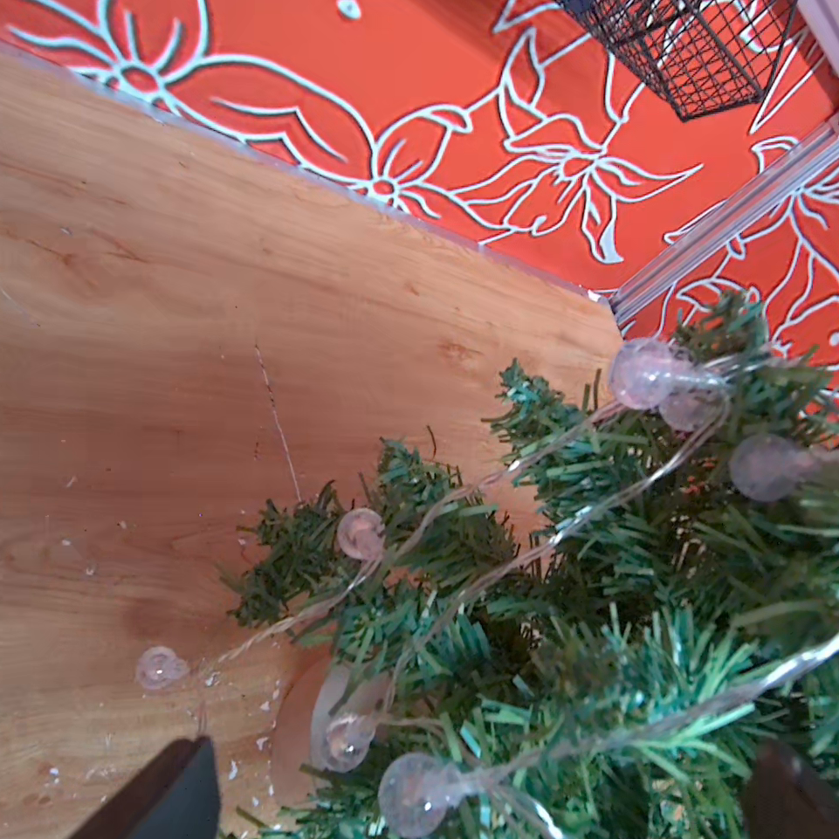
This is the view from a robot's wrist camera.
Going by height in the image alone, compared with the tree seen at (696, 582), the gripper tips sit lower.
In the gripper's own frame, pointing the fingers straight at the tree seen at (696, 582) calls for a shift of 5.9 centimeters to the right and 2.2 centimeters down.
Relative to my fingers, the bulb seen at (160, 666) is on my left.
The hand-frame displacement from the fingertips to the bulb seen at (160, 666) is 16.6 centimeters to the left, 14.3 centimeters down and 15.4 centimeters forward.
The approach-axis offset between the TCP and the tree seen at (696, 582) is 6.9 centimeters.
